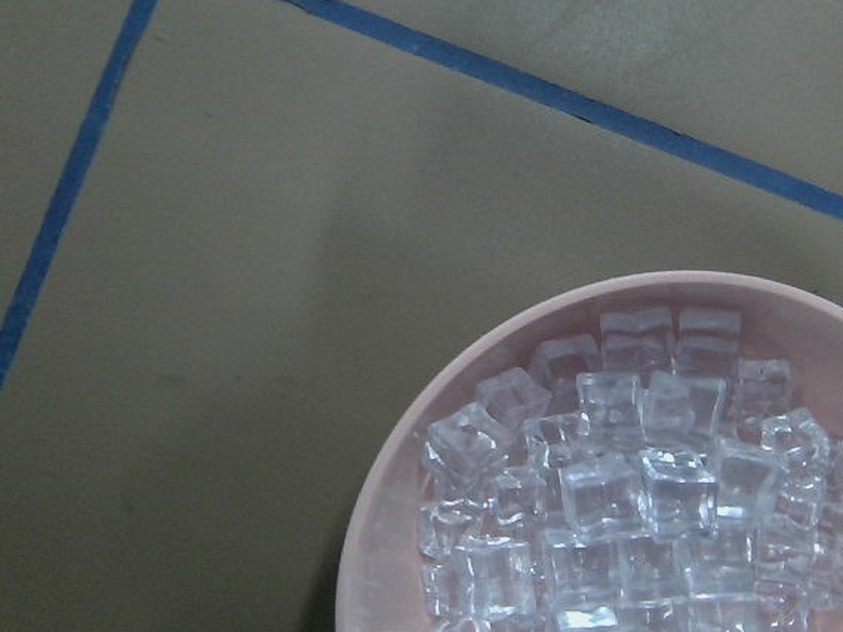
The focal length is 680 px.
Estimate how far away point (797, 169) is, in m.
0.300
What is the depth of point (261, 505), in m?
0.295
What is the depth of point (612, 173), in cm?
29.8
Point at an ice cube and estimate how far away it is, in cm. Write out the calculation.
Pixel: (676, 501)
Edges: (643, 492), (716, 492)
Apparent size = 716 - 643 = 73 px
Physical size ≈ 2.5 cm
Depth = focal length * physical size / apparent size = 680 * 2.5 / 73 = 23.3 cm
